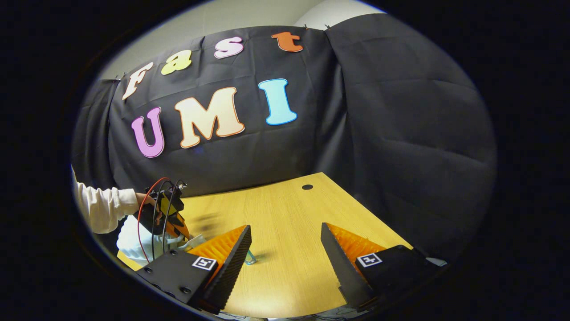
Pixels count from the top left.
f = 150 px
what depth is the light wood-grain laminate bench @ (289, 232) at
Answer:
42.1 centimetres
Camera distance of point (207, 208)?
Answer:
60.8 centimetres
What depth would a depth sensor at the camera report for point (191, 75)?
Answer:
56.9 centimetres
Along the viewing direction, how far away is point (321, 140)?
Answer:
82.7 centimetres
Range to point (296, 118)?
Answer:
76.4 centimetres
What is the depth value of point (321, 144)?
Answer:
83.8 centimetres
